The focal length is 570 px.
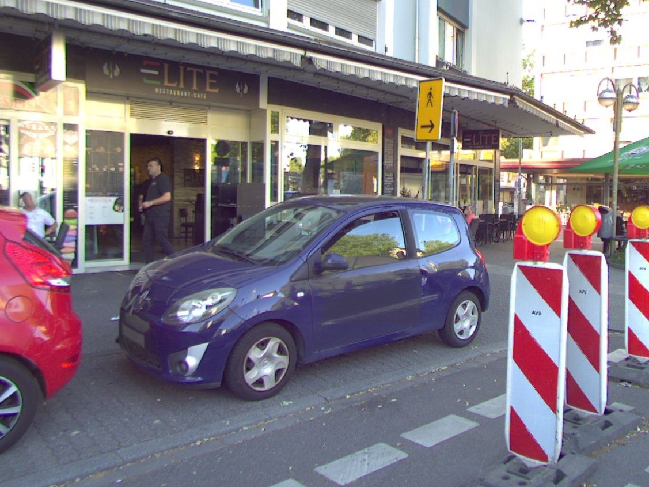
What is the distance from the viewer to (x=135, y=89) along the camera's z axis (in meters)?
9.41

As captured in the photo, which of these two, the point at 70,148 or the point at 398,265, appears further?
the point at 70,148

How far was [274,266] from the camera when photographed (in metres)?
4.44

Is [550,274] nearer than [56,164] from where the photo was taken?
No

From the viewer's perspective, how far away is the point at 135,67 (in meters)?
9.39

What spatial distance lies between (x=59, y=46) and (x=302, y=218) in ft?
14.8

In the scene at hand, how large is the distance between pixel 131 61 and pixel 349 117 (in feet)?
15.8

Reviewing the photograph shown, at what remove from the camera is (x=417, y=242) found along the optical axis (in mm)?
5326

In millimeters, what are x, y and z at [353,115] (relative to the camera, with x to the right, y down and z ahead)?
(649, -2731, 12564)

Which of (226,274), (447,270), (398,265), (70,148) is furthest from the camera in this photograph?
(70,148)

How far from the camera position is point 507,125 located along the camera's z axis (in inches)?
723

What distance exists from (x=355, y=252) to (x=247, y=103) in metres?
5.07

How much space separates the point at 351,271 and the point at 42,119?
20.2 ft

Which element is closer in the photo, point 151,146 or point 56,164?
point 56,164

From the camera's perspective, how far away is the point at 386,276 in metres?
5.05

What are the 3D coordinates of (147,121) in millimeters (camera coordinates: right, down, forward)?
(-3095, -2079, 10311)

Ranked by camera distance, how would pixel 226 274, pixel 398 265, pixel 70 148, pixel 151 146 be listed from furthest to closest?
1. pixel 151 146
2. pixel 70 148
3. pixel 398 265
4. pixel 226 274

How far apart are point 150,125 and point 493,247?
9060mm

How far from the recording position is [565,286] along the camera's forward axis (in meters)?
9.14

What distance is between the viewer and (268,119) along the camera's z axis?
1090cm

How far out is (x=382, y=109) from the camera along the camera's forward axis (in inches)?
525

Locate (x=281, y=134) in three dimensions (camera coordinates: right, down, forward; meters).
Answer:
(-0.81, -2.02, 11.08)

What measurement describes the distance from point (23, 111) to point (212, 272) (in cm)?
573
